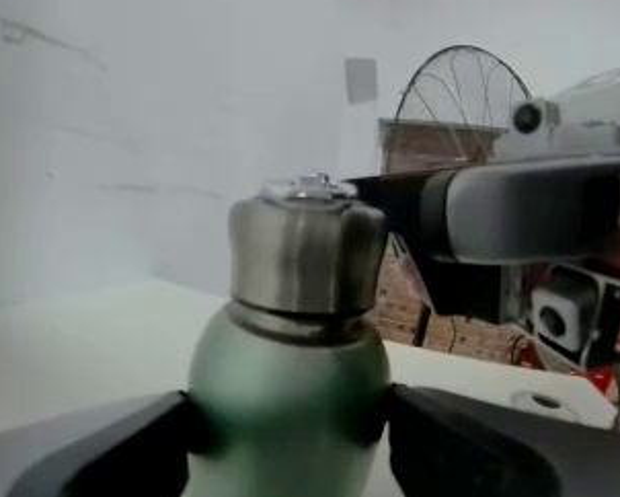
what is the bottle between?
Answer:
it's between the two dark gripper fingers.
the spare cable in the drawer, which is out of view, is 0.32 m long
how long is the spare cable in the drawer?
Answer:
the spare cable is 0.32 m long.
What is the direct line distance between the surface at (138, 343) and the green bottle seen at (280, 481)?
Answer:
21.6 centimetres
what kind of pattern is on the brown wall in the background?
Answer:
a brick pattern
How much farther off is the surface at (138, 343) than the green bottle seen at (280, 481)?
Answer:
15.9 centimetres
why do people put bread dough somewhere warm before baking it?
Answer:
the warmth helps the yeast work so the dough rises.
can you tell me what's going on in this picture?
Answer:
a gripper's dark fingers are on either side of a green bottle with a metal cap, with a pale table, white walls and some robot hardware behind it.
